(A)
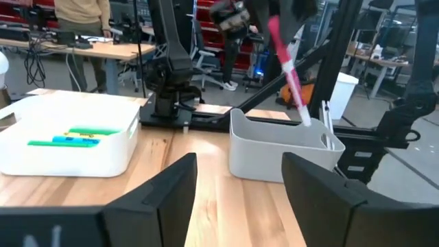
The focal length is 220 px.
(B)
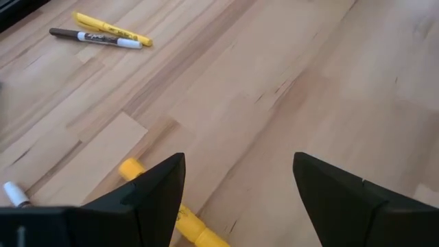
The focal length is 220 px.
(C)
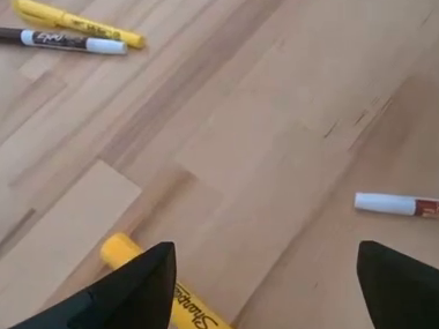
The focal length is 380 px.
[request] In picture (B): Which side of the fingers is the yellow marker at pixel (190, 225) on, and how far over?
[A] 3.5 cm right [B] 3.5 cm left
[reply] B
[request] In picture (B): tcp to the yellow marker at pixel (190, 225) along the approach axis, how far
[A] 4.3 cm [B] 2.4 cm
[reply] A
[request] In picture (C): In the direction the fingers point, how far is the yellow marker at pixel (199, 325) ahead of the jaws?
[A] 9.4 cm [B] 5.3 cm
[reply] B
